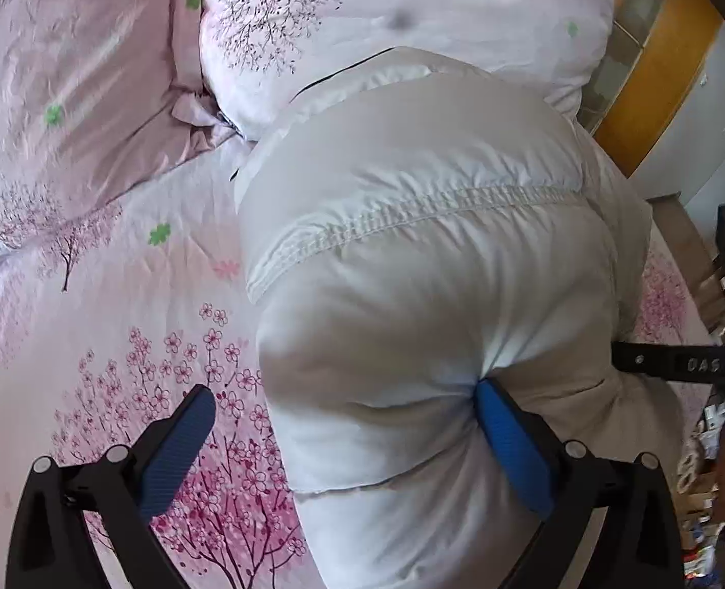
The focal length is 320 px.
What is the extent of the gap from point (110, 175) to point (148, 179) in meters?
0.04

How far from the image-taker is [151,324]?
18.1cm

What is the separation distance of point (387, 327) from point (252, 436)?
122 millimetres

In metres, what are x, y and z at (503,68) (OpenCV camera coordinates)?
(0.146, -0.228, 0.233)

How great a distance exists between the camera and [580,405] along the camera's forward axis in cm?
9.9

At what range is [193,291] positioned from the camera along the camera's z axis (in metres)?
0.20

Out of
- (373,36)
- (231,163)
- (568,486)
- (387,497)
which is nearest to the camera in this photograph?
(568,486)

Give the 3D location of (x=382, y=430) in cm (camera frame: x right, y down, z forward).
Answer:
(0.6, 4.0, 8.6)

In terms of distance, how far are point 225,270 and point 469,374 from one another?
17.5cm

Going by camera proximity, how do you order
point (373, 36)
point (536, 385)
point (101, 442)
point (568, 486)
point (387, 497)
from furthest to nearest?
point (373, 36)
point (101, 442)
point (536, 385)
point (387, 497)
point (568, 486)

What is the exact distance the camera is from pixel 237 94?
222mm

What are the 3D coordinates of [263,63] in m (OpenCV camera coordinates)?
(-0.079, -0.195, 0.201)

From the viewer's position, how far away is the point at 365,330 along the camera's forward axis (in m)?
0.09

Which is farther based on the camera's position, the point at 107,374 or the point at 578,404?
the point at 107,374

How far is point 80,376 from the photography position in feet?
0.50

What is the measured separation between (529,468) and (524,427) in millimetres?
13

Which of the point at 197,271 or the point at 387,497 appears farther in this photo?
the point at 197,271

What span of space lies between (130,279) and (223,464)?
153mm

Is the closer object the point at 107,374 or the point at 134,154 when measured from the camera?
the point at 107,374

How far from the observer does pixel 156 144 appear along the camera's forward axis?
221 millimetres

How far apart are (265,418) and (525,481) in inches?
5.67

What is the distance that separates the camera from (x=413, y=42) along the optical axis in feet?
0.67

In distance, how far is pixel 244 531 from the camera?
0.439 ft
